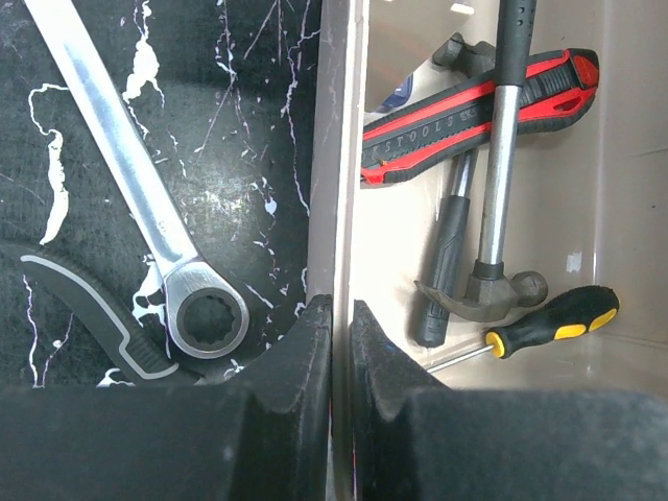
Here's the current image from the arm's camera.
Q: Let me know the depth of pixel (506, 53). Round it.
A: 21 cm
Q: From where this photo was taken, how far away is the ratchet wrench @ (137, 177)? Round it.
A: 20 cm
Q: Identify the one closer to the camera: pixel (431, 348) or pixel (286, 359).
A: pixel (286, 359)
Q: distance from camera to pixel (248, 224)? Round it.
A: 22 cm
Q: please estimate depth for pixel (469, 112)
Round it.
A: 22 cm
